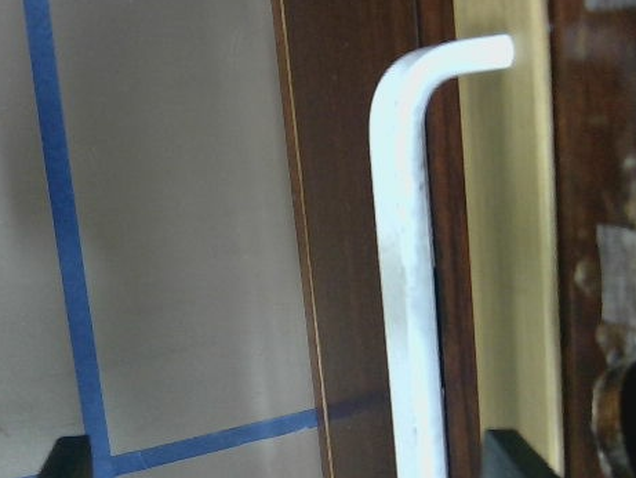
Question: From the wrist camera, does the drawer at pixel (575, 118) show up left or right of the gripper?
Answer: Right.

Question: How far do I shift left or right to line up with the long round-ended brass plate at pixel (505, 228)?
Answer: Right: 54 mm.

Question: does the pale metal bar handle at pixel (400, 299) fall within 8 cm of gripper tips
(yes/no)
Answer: Yes.

